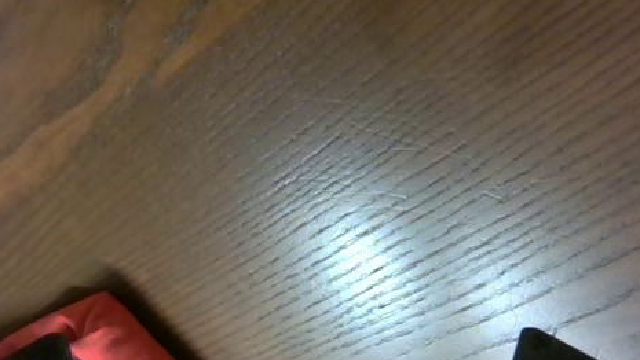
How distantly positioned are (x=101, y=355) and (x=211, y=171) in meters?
0.09

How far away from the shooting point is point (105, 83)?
16.0 cm

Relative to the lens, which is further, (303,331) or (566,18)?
(303,331)

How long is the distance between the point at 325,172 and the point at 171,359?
4.65 inches

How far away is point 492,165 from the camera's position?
15.6cm

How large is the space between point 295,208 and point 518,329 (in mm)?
101

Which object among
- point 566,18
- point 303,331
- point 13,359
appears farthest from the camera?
point 303,331

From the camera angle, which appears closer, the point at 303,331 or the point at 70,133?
the point at 70,133

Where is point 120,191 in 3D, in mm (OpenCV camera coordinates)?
(-82, 5, 177)

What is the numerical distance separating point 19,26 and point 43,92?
24 mm

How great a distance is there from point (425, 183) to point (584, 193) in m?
0.05

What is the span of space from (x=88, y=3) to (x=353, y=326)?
0.16 meters

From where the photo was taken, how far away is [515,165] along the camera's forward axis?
0.15 meters

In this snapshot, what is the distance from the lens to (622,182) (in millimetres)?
153

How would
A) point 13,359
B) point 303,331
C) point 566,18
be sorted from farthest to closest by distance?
point 303,331, point 566,18, point 13,359

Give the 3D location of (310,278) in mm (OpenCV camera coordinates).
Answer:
(-4, 41, 182)

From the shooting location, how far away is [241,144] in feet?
0.54

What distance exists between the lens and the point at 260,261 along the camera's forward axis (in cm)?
18.2

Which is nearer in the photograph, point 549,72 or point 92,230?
point 549,72

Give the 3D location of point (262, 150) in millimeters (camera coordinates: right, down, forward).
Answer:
(-21, -11, 163)

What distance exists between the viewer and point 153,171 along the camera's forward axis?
0.17 metres

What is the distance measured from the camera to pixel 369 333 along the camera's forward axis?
18.9 centimetres

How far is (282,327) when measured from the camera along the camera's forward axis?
0.19 metres
